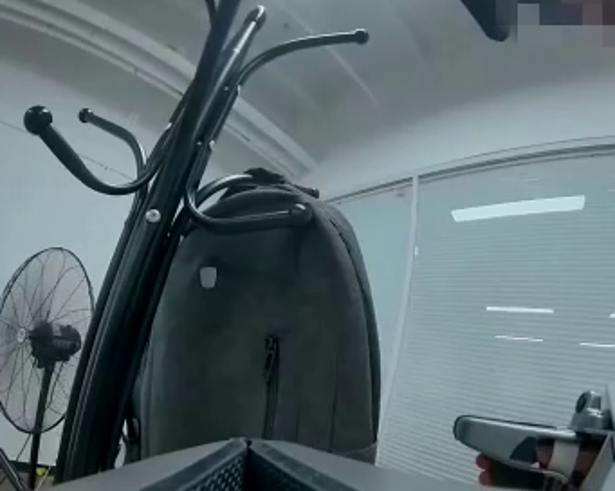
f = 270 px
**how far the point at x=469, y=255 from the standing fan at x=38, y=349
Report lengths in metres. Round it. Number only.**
1.89

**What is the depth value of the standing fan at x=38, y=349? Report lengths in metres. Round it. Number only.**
0.68

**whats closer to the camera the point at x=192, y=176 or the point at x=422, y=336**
point at x=192, y=176

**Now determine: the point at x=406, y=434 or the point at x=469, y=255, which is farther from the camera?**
point at x=469, y=255

